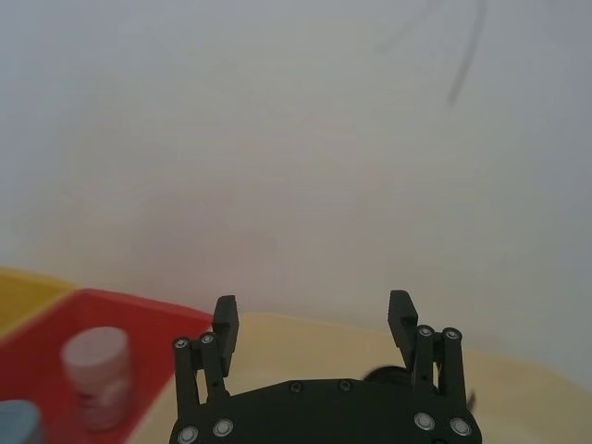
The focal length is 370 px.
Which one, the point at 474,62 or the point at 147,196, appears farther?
the point at 147,196

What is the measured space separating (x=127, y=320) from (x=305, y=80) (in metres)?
0.279

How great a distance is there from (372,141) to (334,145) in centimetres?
3.2

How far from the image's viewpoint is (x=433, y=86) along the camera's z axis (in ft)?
0.893

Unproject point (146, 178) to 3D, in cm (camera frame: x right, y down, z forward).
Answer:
(-15.0, -4.4, 37.0)

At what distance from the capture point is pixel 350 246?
352 millimetres

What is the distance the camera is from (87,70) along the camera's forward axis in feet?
1.095

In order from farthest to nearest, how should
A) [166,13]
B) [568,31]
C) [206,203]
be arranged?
[206,203], [166,13], [568,31]

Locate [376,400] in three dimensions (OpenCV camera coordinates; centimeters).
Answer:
(2.4, 5.2, 10.5)

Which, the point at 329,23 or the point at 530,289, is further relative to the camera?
the point at 530,289

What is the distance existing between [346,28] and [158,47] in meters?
0.160

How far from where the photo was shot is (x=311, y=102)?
0.300 metres

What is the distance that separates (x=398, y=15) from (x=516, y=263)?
230mm

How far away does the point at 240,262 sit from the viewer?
38.8 centimetres

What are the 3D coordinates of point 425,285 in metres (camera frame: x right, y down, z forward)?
(0.127, 0.061, 0.352)

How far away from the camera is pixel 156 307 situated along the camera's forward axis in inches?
13.65

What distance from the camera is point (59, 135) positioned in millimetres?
372

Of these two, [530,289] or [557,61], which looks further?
[530,289]

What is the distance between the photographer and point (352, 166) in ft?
1.041

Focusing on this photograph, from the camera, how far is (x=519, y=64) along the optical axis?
0.251 m

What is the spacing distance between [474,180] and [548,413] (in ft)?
0.726

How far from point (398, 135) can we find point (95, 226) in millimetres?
338

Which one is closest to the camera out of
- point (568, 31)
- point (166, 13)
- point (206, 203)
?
point (568, 31)
